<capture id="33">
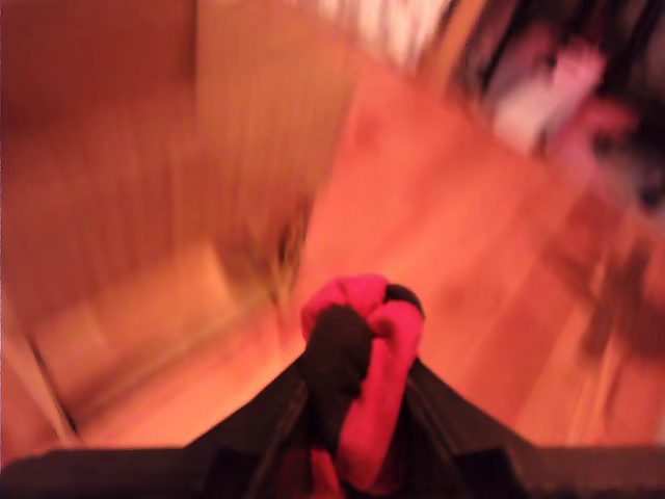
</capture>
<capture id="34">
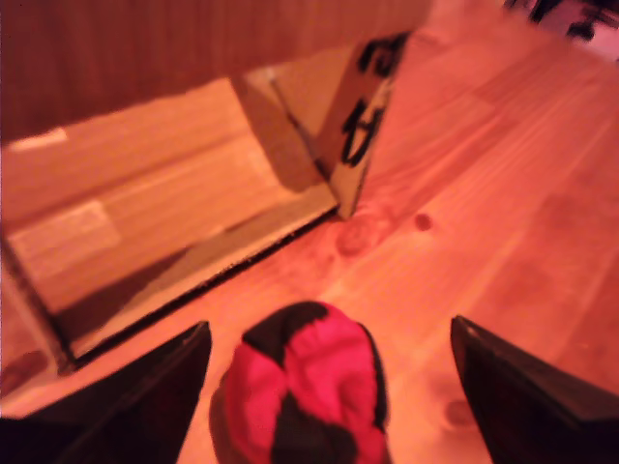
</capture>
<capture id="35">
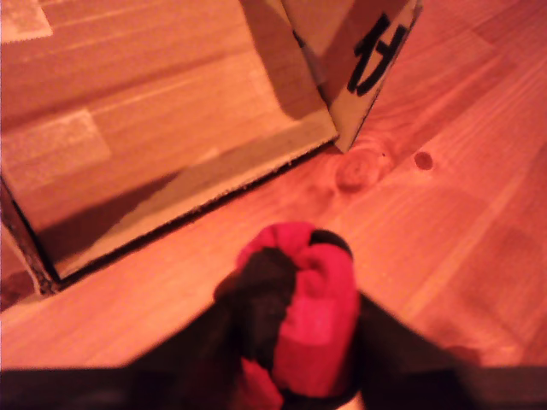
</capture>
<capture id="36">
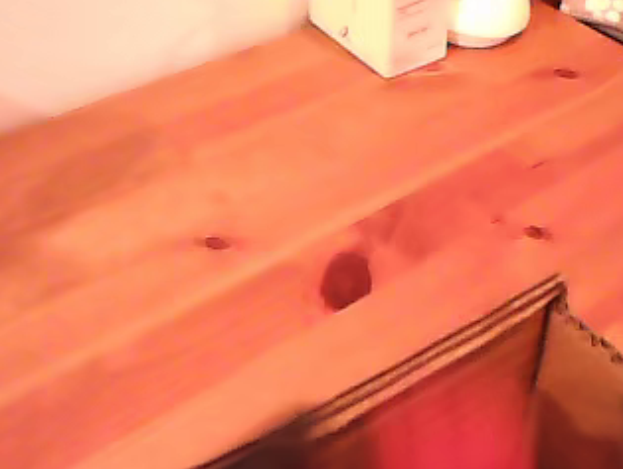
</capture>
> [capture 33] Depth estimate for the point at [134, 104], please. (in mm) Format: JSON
{"result_mm": 257}
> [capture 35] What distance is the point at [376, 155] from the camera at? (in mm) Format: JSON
{"result_mm": 204}
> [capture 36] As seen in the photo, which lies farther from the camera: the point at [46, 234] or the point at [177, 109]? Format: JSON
{"result": "point at [177, 109]"}
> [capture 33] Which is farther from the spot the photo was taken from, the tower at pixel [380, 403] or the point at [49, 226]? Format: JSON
{"result": "point at [49, 226]"}
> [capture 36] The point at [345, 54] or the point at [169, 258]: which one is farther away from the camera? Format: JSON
{"result": "point at [345, 54]"}
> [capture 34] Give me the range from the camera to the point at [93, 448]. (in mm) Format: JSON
{"result_mm": 75}
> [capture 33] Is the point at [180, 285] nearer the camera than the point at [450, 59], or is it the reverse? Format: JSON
{"result": "point at [180, 285]"}
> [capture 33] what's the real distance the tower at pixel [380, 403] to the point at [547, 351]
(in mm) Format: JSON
{"result_mm": 314}
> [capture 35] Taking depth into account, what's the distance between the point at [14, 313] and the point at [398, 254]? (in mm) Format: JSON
{"result_mm": 149}
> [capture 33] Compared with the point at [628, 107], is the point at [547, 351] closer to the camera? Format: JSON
{"result": true}
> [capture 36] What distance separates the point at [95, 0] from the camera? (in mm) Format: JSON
{"result_mm": 543}
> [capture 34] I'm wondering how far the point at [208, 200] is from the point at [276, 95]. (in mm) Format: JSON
{"result_mm": 70}
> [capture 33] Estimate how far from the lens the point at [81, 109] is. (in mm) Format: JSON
{"result_mm": 237}
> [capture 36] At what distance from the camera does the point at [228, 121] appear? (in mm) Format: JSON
{"result_mm": 562}
